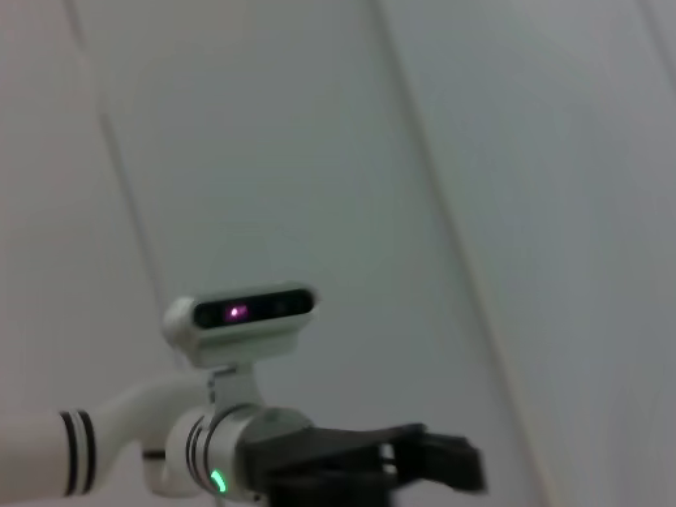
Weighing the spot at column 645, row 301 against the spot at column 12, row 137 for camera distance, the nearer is the spot at column 645, row 301.
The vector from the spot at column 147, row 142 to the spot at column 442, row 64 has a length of 36.6 cm.
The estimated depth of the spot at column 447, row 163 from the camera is 100.3 cm.
